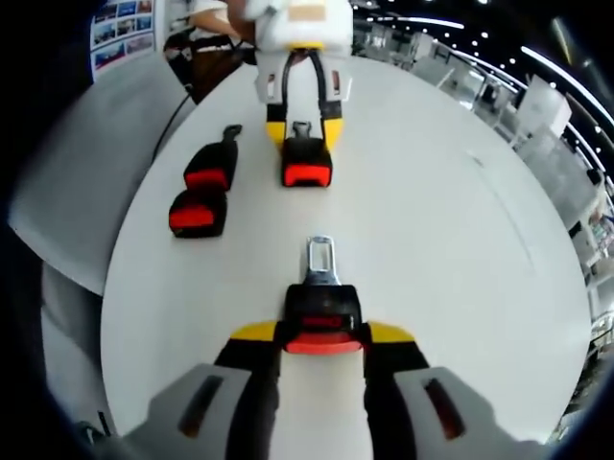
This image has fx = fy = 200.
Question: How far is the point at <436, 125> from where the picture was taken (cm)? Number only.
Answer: 38.6

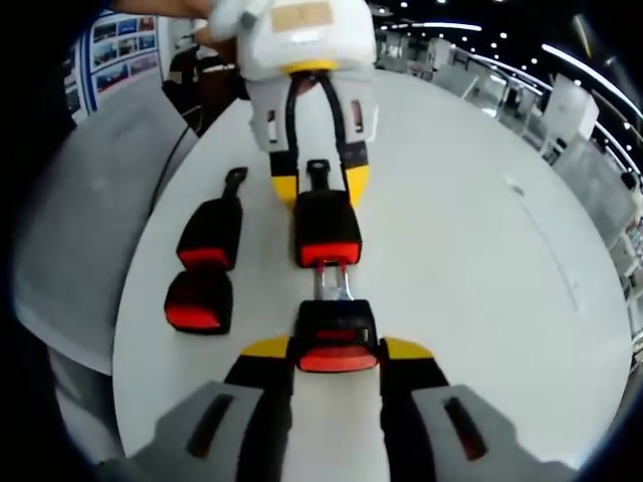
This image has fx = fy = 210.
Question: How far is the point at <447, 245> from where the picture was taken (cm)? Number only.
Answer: 19.4

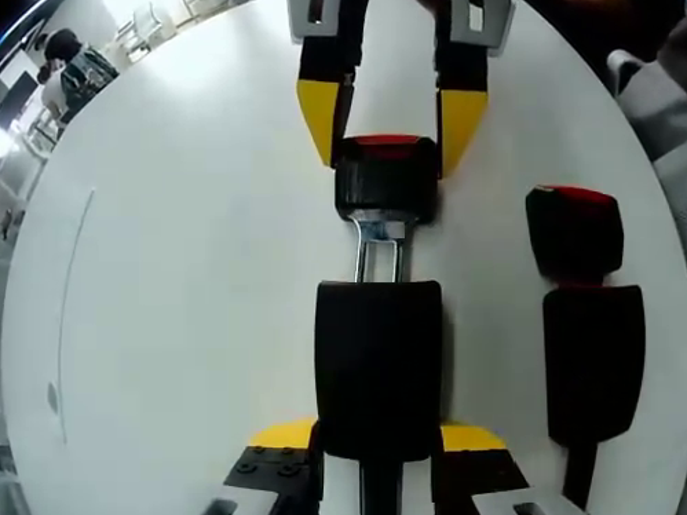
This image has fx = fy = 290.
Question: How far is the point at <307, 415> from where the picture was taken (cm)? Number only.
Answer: 12.5

